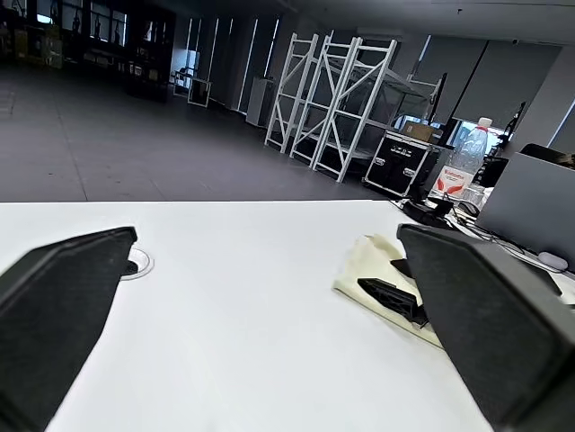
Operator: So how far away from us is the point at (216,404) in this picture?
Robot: The depth is 19.6 centimeters.
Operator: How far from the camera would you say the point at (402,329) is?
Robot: Its depth is about 33.1 centimeters.
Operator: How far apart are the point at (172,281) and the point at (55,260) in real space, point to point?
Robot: They're about 23.6 centimeters apart.
